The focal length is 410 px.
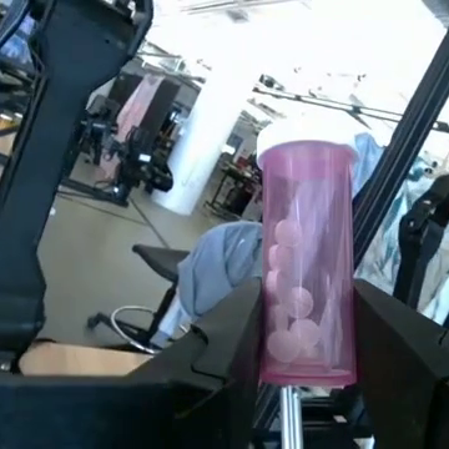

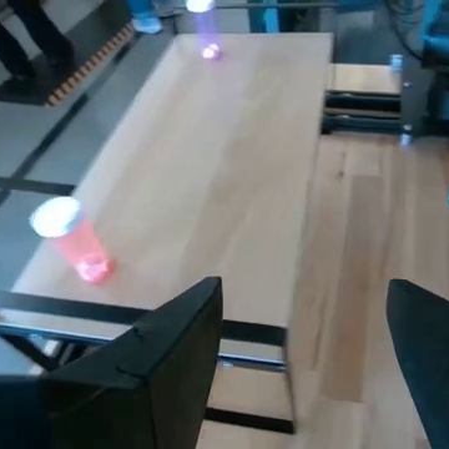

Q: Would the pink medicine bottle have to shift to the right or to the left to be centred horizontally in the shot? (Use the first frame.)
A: Left
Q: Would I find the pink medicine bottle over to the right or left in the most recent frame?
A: Left
